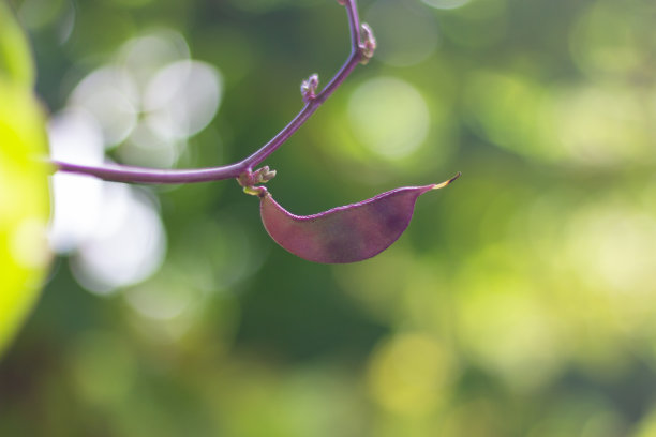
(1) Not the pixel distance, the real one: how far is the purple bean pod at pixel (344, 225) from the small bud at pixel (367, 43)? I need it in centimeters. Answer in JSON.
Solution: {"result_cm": 7}
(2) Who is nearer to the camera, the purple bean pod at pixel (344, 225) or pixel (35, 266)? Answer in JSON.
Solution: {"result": "pixel (35, 266)"}
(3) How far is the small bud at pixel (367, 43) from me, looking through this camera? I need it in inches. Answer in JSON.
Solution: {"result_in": 14}
